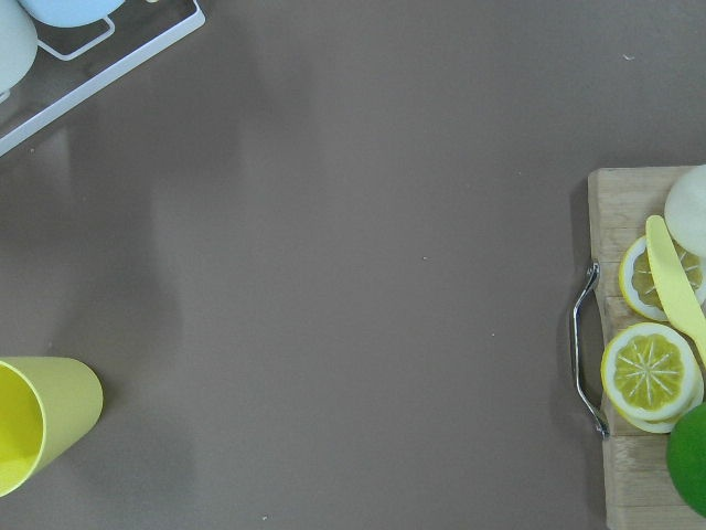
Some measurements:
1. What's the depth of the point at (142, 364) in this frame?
Around 13.9 inches.
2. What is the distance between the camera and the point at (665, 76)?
Around 14.0 inches.
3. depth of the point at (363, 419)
Around 13.7 inches.
